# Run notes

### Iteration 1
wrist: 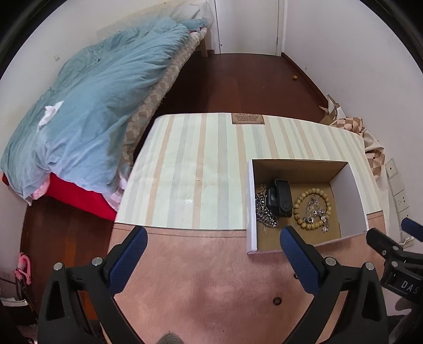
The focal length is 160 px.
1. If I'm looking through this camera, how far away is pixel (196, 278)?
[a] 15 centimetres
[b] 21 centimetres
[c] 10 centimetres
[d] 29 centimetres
b
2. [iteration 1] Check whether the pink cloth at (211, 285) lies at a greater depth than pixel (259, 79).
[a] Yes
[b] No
b

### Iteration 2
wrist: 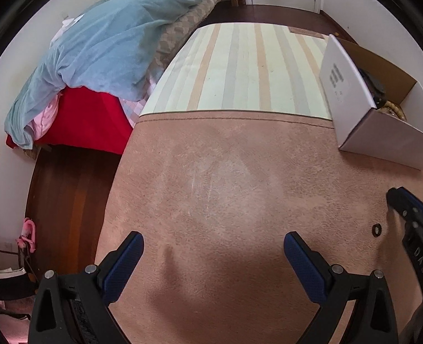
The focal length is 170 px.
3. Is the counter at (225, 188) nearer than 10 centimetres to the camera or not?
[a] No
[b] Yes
a
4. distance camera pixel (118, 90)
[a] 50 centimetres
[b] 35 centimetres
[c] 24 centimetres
c
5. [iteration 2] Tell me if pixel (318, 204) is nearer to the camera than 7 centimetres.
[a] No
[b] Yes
a
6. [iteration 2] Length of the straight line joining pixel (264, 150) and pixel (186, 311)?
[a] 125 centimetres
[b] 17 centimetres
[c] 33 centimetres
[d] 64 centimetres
b
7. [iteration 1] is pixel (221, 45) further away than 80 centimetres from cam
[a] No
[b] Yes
b
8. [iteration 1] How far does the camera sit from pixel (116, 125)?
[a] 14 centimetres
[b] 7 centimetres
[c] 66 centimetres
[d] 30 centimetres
d
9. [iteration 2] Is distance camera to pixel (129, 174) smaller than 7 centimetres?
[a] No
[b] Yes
a
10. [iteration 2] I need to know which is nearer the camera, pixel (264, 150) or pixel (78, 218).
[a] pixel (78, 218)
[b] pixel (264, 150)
b
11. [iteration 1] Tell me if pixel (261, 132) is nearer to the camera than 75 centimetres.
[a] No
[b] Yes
b
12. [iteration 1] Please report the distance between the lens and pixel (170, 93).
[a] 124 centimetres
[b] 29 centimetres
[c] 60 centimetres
a
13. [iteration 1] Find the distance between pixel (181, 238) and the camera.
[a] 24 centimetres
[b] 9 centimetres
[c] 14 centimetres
a
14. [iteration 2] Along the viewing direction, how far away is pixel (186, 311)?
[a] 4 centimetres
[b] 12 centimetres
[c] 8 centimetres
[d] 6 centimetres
b
